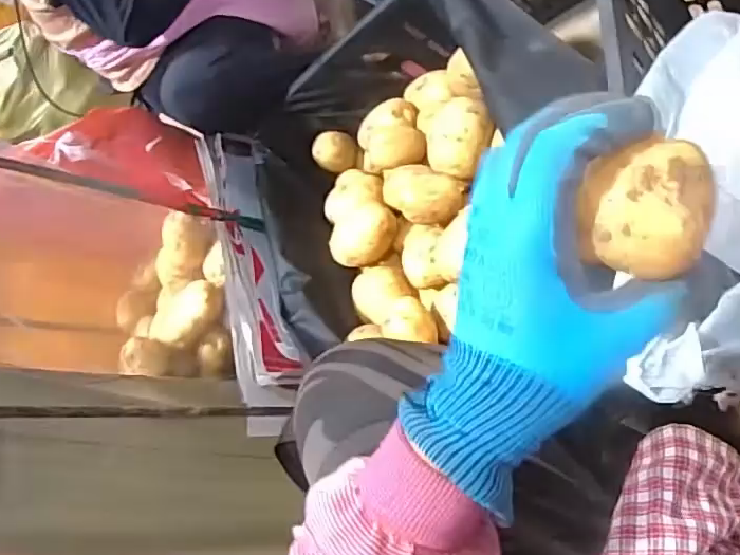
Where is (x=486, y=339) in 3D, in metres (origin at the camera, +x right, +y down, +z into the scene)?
(0.046, 0.024, 0.253)

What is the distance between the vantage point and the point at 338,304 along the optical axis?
0.79 metres

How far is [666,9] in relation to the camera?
0.68 meters

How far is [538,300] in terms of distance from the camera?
0.798 feet

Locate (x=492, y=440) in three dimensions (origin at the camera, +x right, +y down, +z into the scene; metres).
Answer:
(0.049, 0.066, 0.254)

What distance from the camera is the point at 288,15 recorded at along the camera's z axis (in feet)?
3.40

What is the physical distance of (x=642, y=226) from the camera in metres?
0.24

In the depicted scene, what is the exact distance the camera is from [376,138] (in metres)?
0.84

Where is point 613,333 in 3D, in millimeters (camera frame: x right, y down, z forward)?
(98, 22, 250)

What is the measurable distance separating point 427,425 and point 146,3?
0.88 m

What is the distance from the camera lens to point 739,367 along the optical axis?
1.356 feet

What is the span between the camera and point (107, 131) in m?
0.98

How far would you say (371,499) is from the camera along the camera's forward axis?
28.0cm
